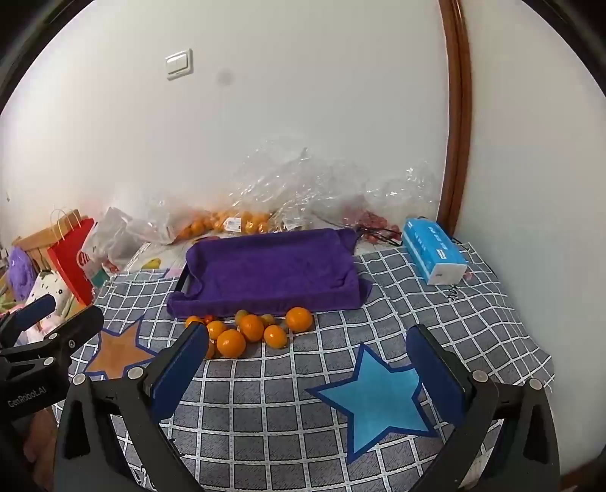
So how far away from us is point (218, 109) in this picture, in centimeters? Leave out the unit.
50.6

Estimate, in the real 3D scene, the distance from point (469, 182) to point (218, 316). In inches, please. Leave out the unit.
28.5

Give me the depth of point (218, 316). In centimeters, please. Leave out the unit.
36.5

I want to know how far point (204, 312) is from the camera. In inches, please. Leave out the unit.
14.1

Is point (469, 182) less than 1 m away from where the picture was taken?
Yes

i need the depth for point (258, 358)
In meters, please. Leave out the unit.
0.312

